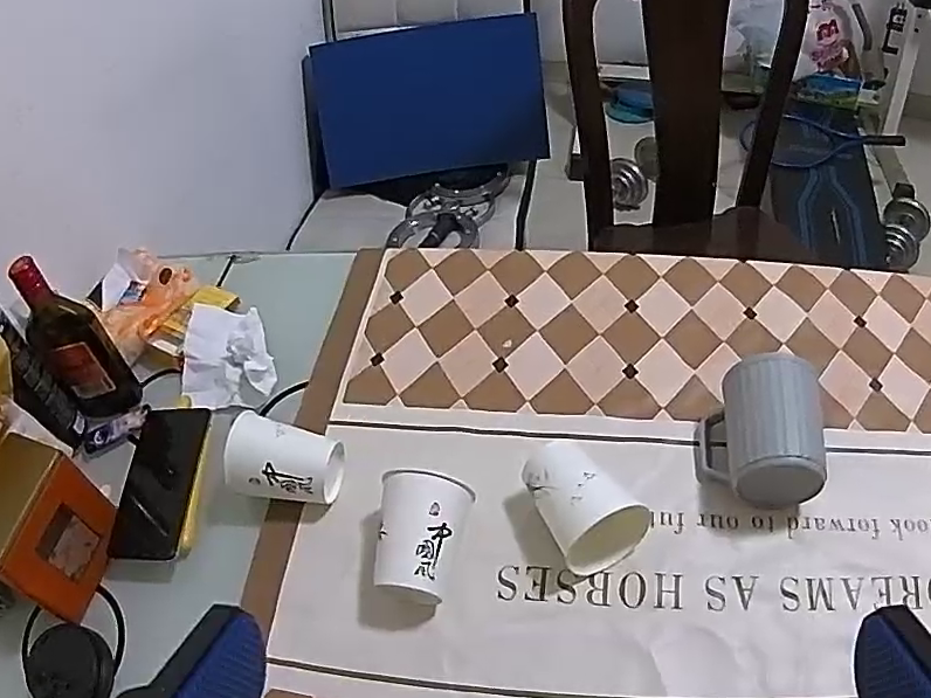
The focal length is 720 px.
**Question:** In the camera image, which one lacks the other on its right side: the white paper cup at (422, 532) or the dark wooden chair at (691, 88)? Format: JSON
**Answer:** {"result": "the dark wooden chair"}

**Question:** If this scene were split into depth-ordered layers for compositing, would the layer for the dark wooden chair at (691, 88) sit below the layer for the white paper cup at (422, 532)? Format: JSON
**Answer:** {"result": "yes"}

**Question:** Which way, left or right, should the view swing so the shot moves off the white paper cup at (422, 532) and onto the grey mug at (767, 427)? Format: JSON
**Answer:** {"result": "right"}

**Question:** If a grayscale depth render shows close things white and distant things black, which would be blacker, the dark wooden chair at (691, 88) or the grey mug at (767, 427)? Format: JSON
**Answer:** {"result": "the dark wooden chair"}

